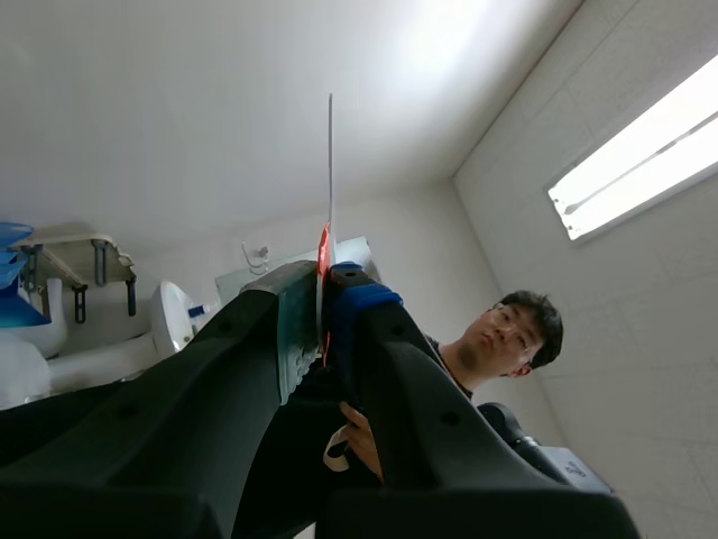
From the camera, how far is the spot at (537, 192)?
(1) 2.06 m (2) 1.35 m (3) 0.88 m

1

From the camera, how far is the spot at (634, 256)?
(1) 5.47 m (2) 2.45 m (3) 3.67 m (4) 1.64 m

4

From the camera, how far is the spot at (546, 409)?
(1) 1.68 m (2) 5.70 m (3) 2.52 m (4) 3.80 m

3

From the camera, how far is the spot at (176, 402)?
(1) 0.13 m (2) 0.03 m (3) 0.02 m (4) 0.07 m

4

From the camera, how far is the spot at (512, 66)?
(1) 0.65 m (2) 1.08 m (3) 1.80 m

3

